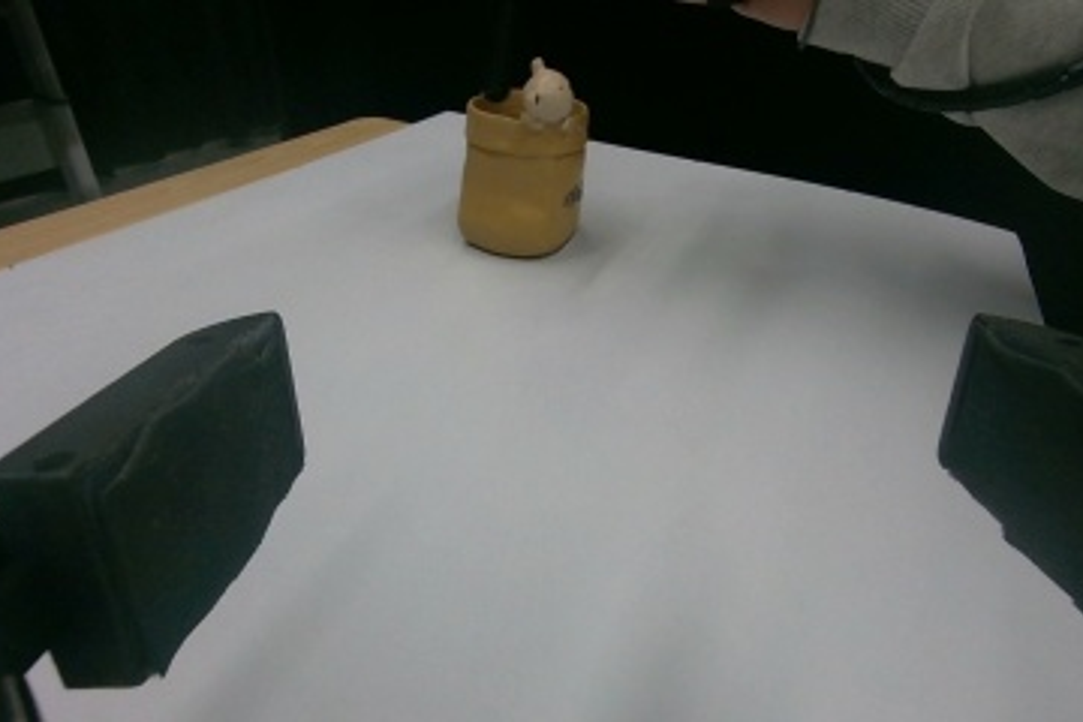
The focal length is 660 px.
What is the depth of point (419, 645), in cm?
18.3
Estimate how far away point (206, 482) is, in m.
0.066
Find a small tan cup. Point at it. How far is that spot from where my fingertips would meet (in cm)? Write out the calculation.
Where the fingertips would meet: pixel (633, 372), depth ≈ 11.2 cm
Small tan cup: pixel (524, 163), depth ≈ 35.8 cm
Ahead = object depth - fingertip depth = 35.8 - 11.2 = 24.6 cm
Right of the fingertips ≈ -3.7 cm
Down from the fingertips ≈ -11.0 cm
Total distance = √(ahead² + right² + down²) = √(24.6² + (-3.7)² + (-11.0)²) = 27.2 cm
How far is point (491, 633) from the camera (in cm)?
18.7
